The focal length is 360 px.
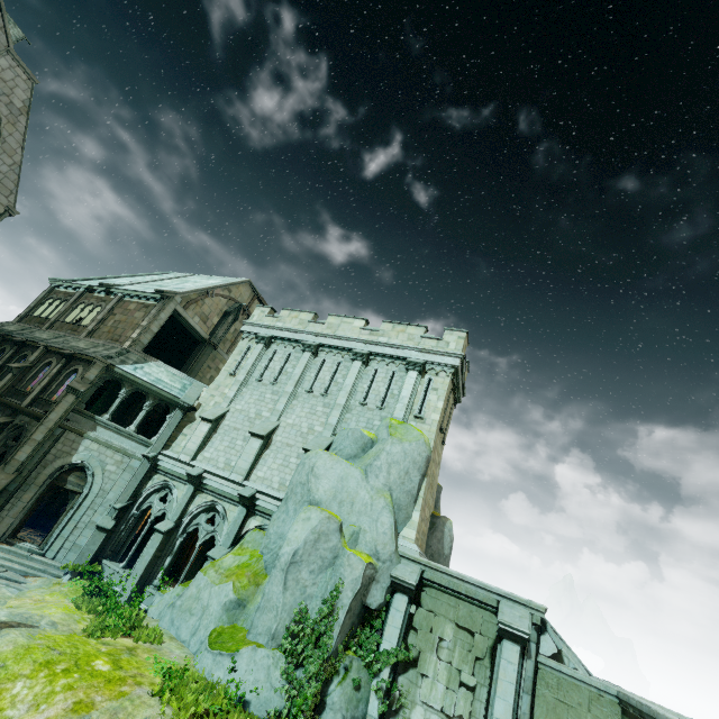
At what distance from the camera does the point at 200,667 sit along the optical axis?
10570 millimetres

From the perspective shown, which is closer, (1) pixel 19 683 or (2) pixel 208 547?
(1) pixel 19 683

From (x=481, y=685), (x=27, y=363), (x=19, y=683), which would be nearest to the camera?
(x=19, y=683)

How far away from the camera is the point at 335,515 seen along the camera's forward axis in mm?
12578

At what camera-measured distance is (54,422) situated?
1712 cm

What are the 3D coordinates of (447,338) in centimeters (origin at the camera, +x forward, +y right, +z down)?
(1875, 460, -108)

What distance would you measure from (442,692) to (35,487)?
1865 cm

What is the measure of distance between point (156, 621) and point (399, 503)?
10.00 m

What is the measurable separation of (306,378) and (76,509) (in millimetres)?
12295

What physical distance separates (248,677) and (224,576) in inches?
135

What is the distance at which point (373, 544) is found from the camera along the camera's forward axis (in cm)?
1266

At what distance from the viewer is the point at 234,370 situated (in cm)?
2170

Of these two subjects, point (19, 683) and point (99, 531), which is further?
point (99, 531)

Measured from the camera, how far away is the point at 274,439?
17.9 m

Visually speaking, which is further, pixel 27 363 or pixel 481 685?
pixel 27 363

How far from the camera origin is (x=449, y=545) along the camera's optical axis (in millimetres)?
17391

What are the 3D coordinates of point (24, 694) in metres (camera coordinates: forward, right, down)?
(7.61, -7.10, 7.10)

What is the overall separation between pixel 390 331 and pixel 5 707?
17.7 m

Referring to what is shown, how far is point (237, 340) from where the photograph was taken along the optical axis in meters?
28.8

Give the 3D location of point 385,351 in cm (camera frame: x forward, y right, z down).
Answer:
(1930, 142, -45)

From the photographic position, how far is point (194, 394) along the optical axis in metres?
20.9

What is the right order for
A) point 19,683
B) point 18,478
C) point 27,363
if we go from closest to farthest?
point 19,683
point 18,478
point 27,363

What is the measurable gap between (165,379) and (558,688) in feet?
70.6
